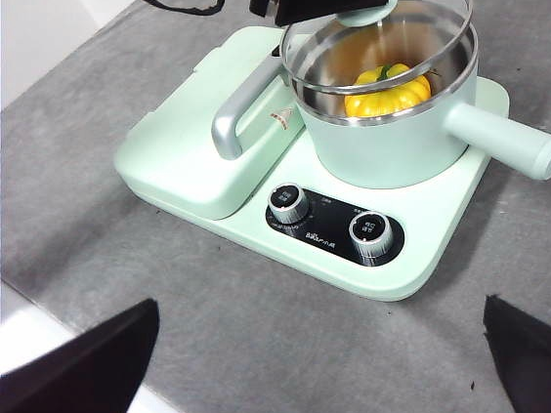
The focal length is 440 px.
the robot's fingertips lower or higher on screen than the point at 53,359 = higher
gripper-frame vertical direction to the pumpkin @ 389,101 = up
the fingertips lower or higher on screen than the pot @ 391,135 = lower
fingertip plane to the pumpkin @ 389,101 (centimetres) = 25.0
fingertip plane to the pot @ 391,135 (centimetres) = 23.0
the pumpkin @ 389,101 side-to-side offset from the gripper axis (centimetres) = right: 5.4
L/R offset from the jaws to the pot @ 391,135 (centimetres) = right: 5.4
